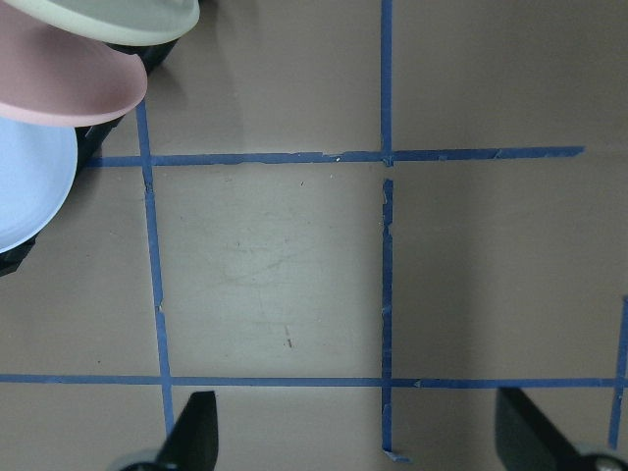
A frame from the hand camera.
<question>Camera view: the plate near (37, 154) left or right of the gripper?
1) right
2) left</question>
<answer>2</answer>
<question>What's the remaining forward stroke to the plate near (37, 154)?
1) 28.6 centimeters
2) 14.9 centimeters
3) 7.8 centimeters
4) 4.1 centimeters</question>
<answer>1</answer>
